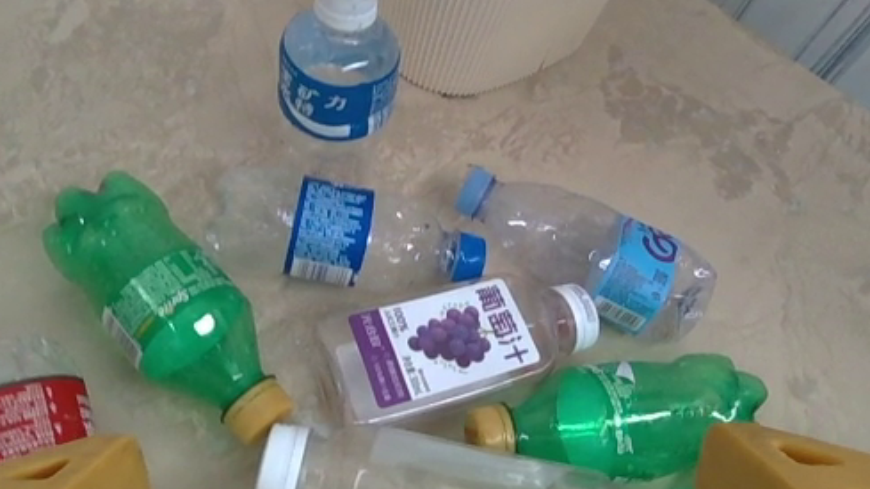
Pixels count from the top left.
Query: Estimate from the photo: is the blue-label bottle at pixel (338, 68) more than 64 centimetres from the gripper's fingertips in a straight line?
Result: no
Query: On the screen, to get to the blue-label bottle at pixel (338, 68), which vertical direction does the grape-label bottle at pixel (454, 347) need to take?
Result: up
Query: quick check: gripper to the left of the grape-label bottle at pixel (454, 347)?
Result: yes
